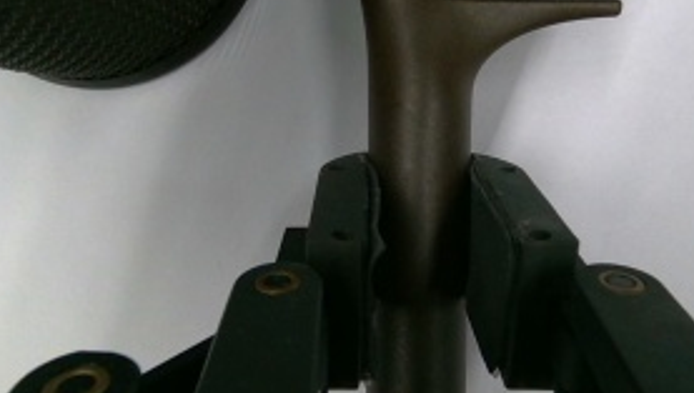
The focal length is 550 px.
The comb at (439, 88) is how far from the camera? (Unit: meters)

0.089 m or so.

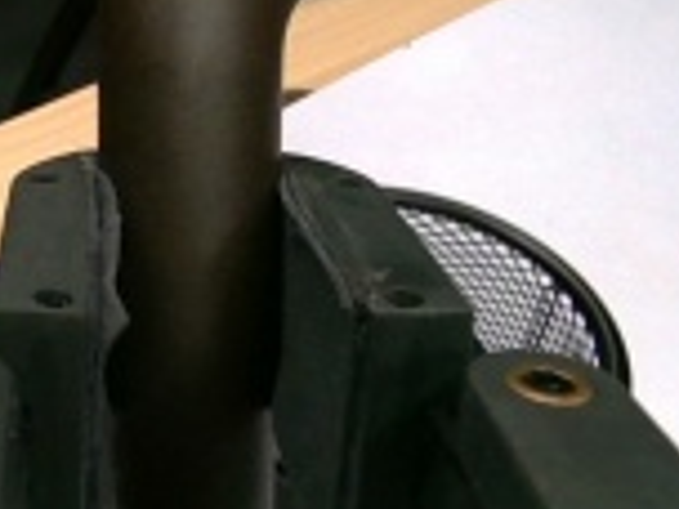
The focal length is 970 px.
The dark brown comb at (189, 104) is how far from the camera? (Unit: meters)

0.094 m or so.

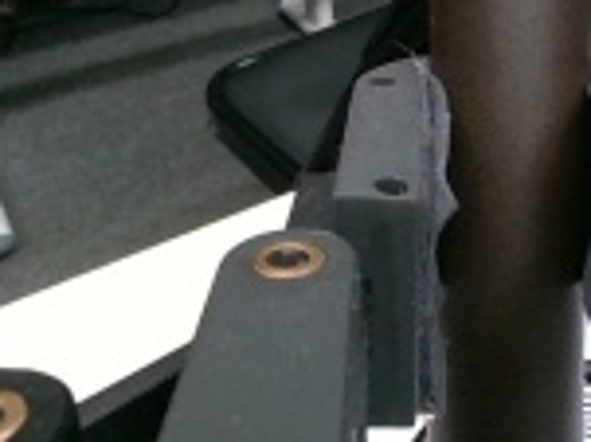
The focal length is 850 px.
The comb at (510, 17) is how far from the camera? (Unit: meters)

0.090 m or so.

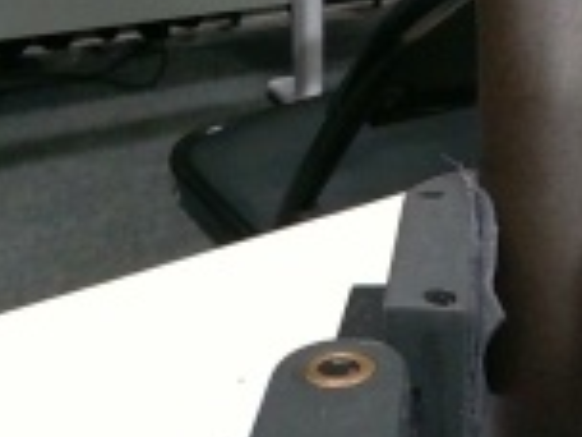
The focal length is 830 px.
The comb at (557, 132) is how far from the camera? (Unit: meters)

0.092 m or so.

